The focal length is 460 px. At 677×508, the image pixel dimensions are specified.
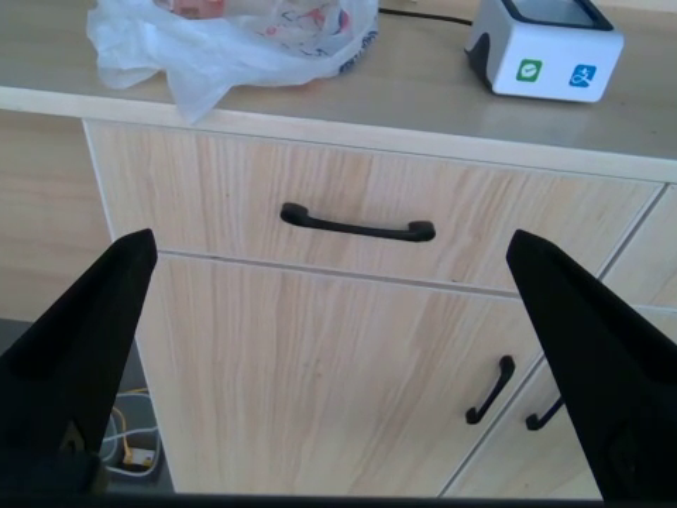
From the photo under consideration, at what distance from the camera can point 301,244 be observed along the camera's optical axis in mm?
440

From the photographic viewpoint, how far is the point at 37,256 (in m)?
1.115

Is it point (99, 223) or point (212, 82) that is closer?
point (212, 82)

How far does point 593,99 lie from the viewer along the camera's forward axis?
1.423 ft

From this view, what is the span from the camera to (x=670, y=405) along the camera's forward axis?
0.262 ft

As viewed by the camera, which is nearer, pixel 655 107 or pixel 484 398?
pixel 655 107

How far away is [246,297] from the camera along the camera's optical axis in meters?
0.490

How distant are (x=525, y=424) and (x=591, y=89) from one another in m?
0.414

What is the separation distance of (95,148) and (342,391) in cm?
40.0

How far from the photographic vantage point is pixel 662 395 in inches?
3.22

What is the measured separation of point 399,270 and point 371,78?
18.0cm

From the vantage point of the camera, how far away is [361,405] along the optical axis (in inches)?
24.12

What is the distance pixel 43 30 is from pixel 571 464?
843 mm

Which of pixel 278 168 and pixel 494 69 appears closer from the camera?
pixel 278 168

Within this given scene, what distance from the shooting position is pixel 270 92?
0.381m

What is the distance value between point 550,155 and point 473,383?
30.2 cm

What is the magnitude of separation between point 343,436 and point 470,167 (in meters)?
0.446

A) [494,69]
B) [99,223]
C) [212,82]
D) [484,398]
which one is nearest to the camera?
[212,82]

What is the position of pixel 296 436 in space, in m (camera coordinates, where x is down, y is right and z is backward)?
(0.267, -0.059, -0.674)

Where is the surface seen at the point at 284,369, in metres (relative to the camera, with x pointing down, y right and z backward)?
(0.142, -0.065, -0.569)

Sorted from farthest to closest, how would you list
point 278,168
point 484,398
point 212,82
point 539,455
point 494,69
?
point 539,455
point 484,398
point 494,69
point 278,168
point 212,82

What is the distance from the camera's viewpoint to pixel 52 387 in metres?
0.075

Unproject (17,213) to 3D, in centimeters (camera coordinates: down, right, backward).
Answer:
(-9.3, -73.9, -103.1)
